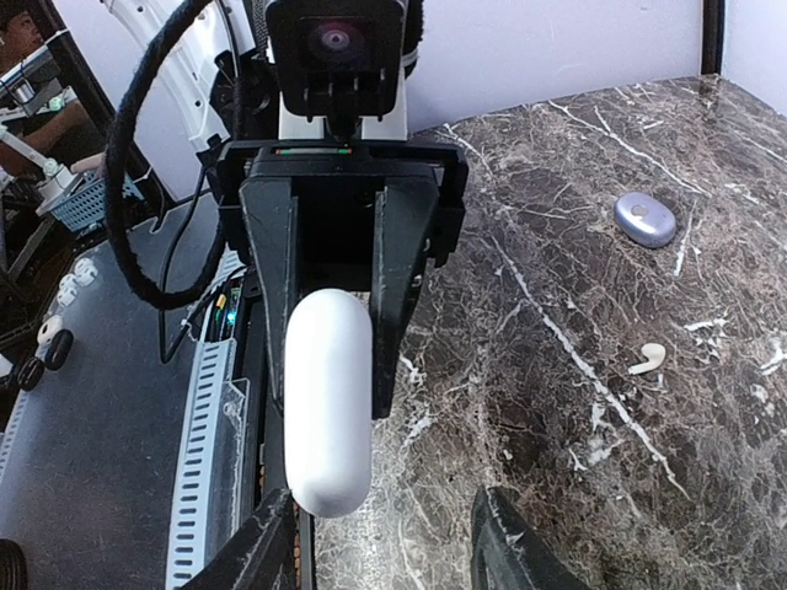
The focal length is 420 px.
Operator: Planning a pinch grasp: is the white case narrower than the 10 millimeters finger gap? Yes or no?
Robot: no
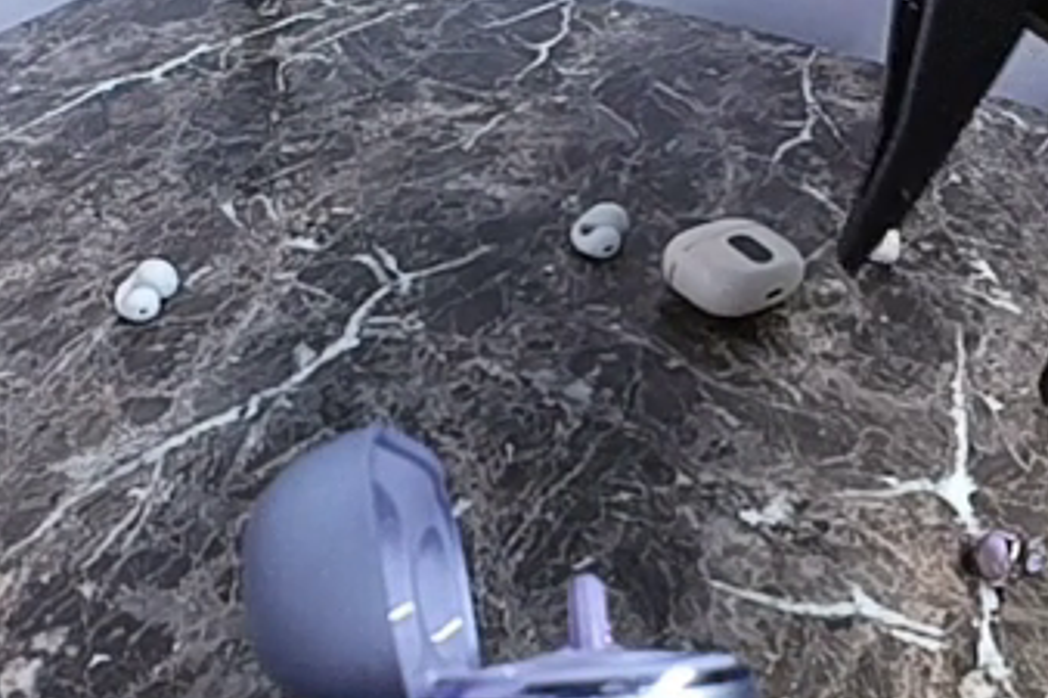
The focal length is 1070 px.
Operator: Planning a pinch grasp: is the beige case narrower than the 90 millimeters finger gap? Yes or no?
Robot: yes
